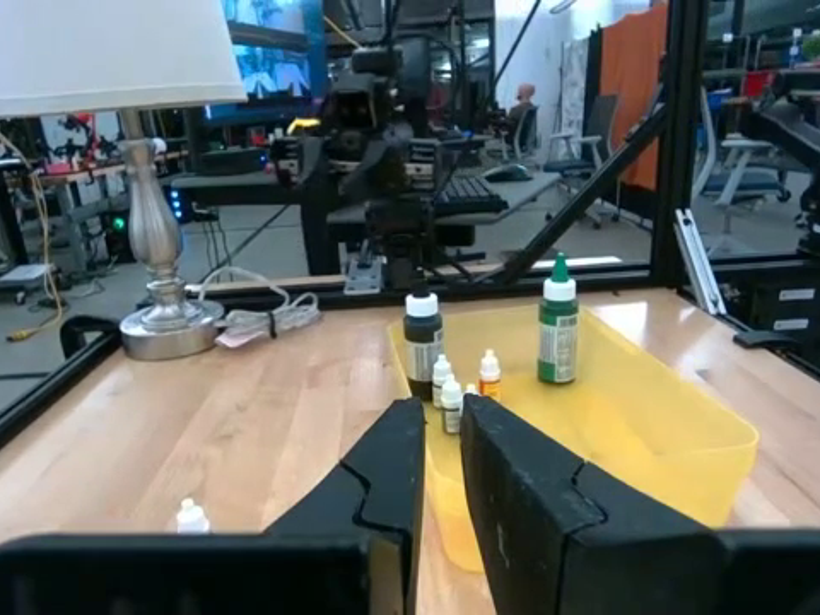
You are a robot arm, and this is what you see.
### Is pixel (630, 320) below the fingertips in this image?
no

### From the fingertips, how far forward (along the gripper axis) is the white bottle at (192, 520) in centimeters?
17.2

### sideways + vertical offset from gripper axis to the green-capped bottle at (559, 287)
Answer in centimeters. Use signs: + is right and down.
(14.0, 8.7)

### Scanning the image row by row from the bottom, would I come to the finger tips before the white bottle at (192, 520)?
no

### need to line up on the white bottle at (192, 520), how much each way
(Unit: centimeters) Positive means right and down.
(-12.6, 17.5)

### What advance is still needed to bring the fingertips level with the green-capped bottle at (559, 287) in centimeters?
35.9

